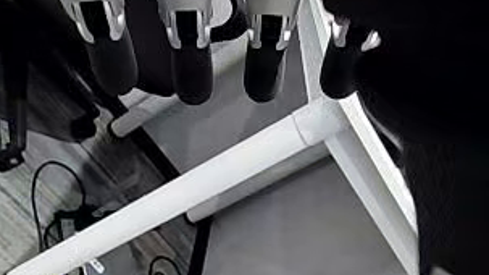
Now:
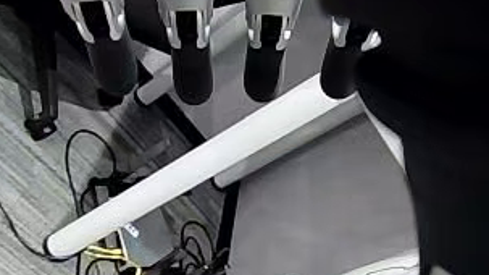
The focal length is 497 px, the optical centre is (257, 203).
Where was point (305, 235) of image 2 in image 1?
[276, 274]
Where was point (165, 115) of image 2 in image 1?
[139, 148]
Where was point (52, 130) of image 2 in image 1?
[19, 161]
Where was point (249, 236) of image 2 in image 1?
[219, 274]
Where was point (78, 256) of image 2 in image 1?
out of view
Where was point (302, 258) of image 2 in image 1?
out of view
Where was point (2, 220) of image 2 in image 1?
out of view
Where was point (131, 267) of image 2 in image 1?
out of view
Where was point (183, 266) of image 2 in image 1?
out of view
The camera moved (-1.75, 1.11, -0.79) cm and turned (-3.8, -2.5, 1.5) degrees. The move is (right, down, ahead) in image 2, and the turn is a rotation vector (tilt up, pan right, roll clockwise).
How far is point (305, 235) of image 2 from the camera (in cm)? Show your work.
In image 1: (276, 274)
Lens distortion: small
With the camera's turn undone = (276, 274) rotated by (3.8, 2.5, -1.5) degrees = (299, 240)
Disparity in x = 299 - 305 = -6 px, too small to triangulate
Depth by eye ≈ 121.1 cm
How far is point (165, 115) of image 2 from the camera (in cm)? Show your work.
In image 1: (139, 148)
Lens distortion: small
With the camera's turn undone = (139, 148) rotated by (3.8, 2.5, -1.5) degrees = (159, 118)
Disparity in x = 159 - 165 = -6 px, too small to triangulate
Depth by eye ≈ 145.6 cm
